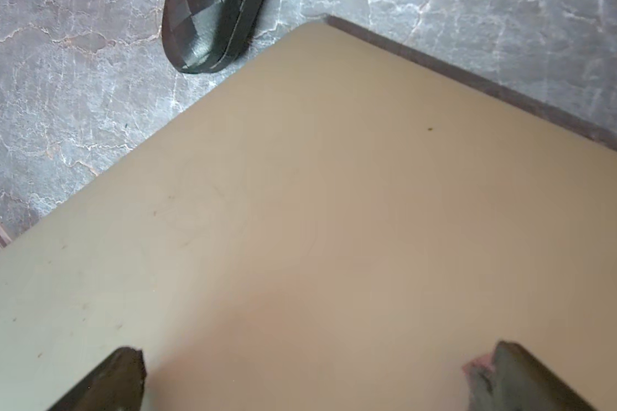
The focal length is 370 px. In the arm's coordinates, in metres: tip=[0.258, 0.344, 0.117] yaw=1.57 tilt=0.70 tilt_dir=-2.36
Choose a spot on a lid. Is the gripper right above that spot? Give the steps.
Lid: at (360, 204)
Going straight down, the gripper lands at: (421, 268)
Offset right in the picture: about -0.007 m
Offset up in the picture: about 0.034 m
Picture right, in the arm's axes = (cos(yaw), sin(yaw)) = (cos(1.57), sin(1.57)) = (0.001, 1.000)
Picture up, in the arm's axes = (-sin(yaw), cos(yaw)) = (-1.000, 0.001)
Move = offset right * picture right + offset up * picture up = -0.007 * (0.001, 1.000) + 0.034 * (-1.000, 0.001) = (-0.034, -0.007) m
New position = tip + move = (0.258, 0.344) + (-0.034, -0.007) = (0.224, 0.337) m
Length of the move = sqrt((-0.034)^2 + (-0.007)^2) = 0.035 m
Lined up (within 0.02 m)? 0.035 >= 0.02, so no
